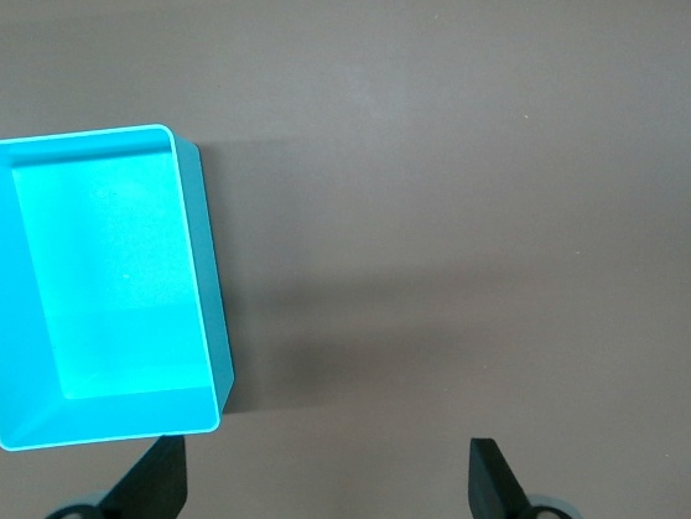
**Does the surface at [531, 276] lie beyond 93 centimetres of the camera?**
No.

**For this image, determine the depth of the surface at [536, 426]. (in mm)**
About 616 millimetres.

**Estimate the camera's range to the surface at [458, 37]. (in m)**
About 0.54 metres.

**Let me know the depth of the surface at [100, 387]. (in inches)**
About 24 inches.

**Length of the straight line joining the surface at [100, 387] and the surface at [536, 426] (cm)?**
About 57 centimetres.

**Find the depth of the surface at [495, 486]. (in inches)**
About 5 inches.

